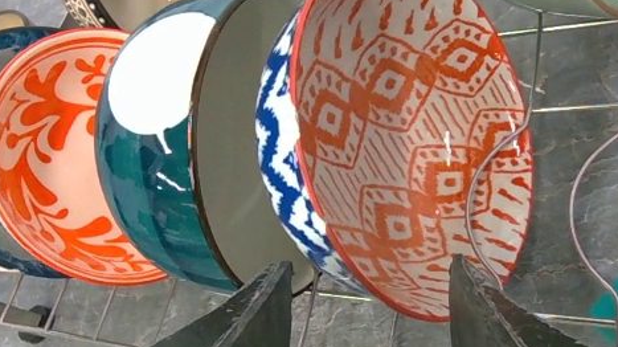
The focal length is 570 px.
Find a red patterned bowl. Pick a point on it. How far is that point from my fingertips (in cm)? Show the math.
Where the fingertips would meet: pixel (369, 272), depth ≈ 15.0 cm
Red patterned bowl: pixel (37, 163), depth ≈ 23.8 cm
Forward = object depth − fingertip depth = 23.8 − 15.0 = 8.8 cm
Right of the fingertips ≈ -14.0 cm
Down from the fingertips ≈ -3.5 cm
Total distance = √(forward² + right² + down²) = √(8.8² + (-14.0)² + (-3.5)²) = 16.9 cm
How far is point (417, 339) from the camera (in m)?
0.25
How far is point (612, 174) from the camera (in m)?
0.25
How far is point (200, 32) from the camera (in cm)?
16.5
